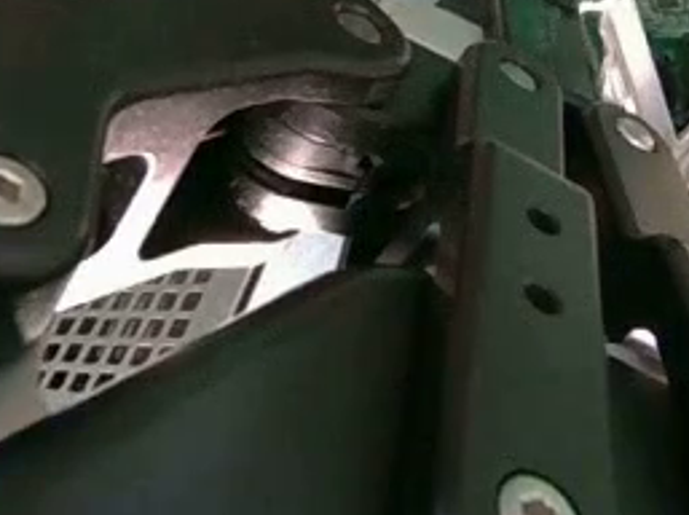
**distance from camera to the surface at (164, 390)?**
Close to 0.07 meters.

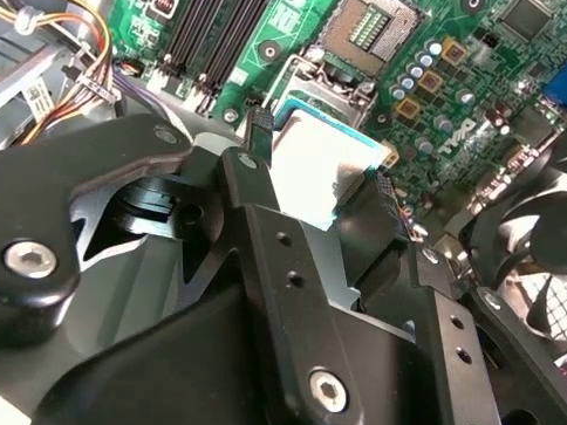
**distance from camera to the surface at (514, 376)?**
Close to 0.11 meters.

